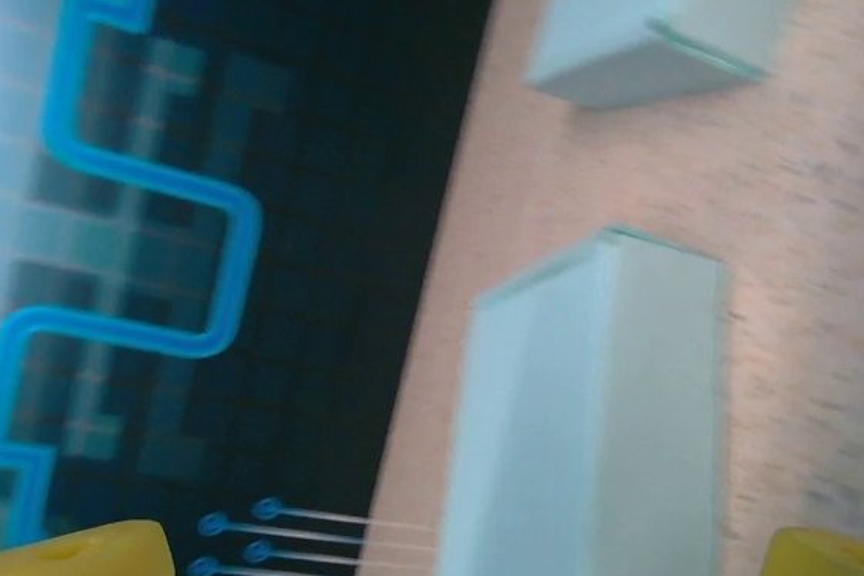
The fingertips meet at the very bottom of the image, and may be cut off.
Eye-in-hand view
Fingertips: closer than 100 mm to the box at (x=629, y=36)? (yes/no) no
